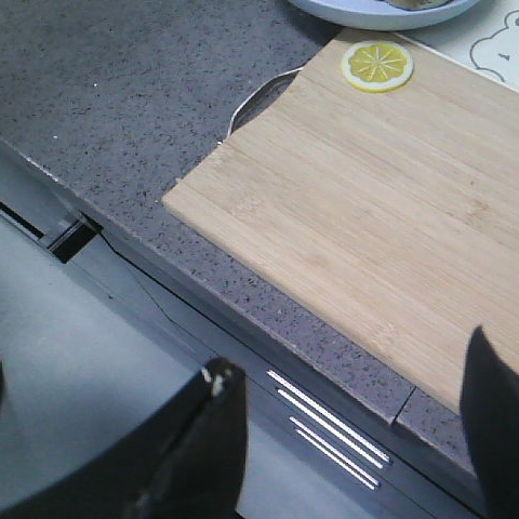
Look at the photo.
Q1. Is the yellow lemon most distant from the right or left edge of the photo?
A1. left

Q2. Suppose you stand behind the camera facing the same way. Which shoulder, right or left, is the plate near (377, 18) closer to?
A2. right

Q3. If the photo were rotated a quarter turn counterclockwise, would the yellow lemon end up nearer the top or bottom?
A3. top

Q4. If the plate near (377, 18) had to be moved to sit on the centre marker, should it go left or right?
A4. left

